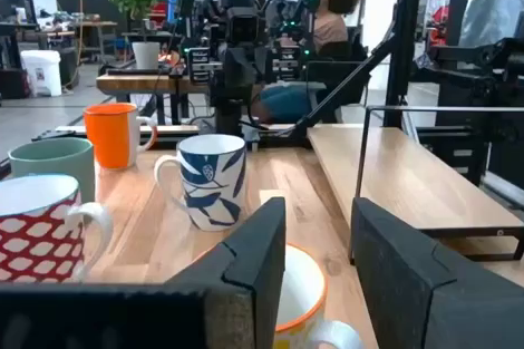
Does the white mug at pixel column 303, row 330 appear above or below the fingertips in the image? below
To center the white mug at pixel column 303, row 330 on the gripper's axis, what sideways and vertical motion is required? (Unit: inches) 0.1 inches to the left and 3.7 inches down
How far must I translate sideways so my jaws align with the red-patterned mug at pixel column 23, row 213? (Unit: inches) 8.5 inches to the left
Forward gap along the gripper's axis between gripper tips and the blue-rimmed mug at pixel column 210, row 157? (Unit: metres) ~0.288 metres
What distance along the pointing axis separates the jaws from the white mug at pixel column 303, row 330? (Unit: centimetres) ~4.5 centimetres
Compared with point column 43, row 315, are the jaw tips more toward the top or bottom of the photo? top
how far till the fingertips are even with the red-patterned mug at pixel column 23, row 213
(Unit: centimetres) ~14.4 centimetres
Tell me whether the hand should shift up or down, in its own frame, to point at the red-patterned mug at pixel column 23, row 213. down
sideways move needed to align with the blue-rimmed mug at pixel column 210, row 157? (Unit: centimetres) 10.3 centimetres to the left
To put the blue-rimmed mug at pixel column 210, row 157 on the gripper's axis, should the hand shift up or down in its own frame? down
